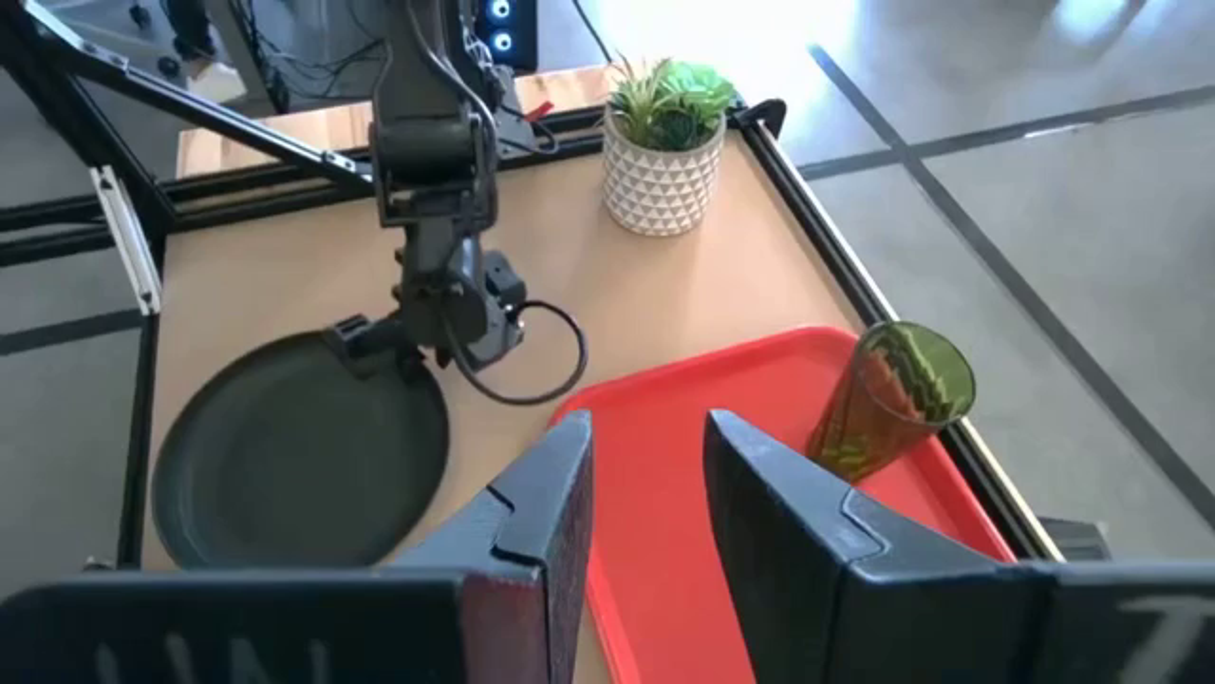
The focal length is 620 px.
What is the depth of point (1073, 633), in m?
0.036
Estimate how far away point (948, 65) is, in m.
2.549
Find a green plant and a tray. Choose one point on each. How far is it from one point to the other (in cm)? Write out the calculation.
Green plant: at (669, 103), depth ≈ 63.3 cm
Tray: at (655, 580), depth ≈ 52.5 cm
Gap across the image ≈ 44.6 cm
Depth gap = 63.3 − 52.5 = 10.8 cm
Straight-line distance = √(gap across the image² + depth gap²) = √(44.6² + 10.8²) = 45.9 cm
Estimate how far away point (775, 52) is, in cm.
256.8
